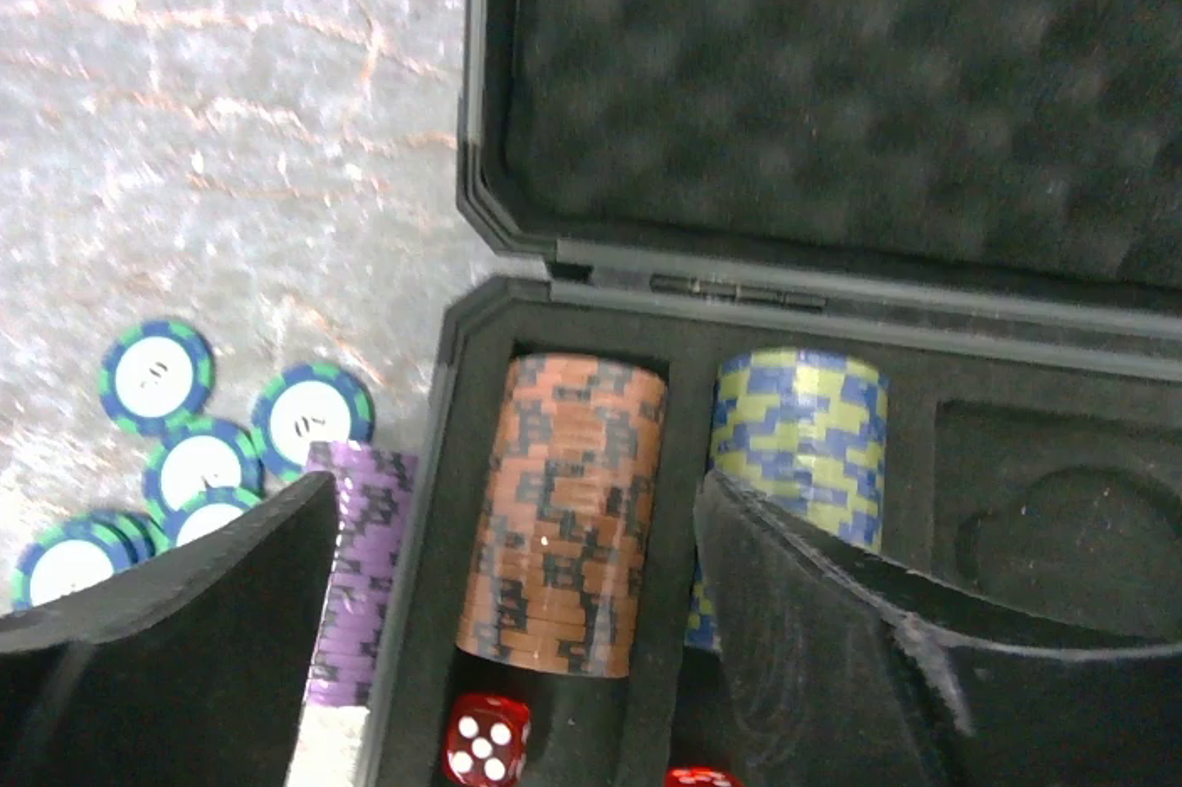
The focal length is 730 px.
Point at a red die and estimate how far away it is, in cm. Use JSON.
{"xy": [485, 744], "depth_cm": 16.6}
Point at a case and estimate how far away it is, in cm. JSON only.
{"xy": [912, 182], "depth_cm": 17.9}
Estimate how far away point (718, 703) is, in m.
0.177
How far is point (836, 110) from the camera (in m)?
0.176
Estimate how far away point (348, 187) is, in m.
0.256
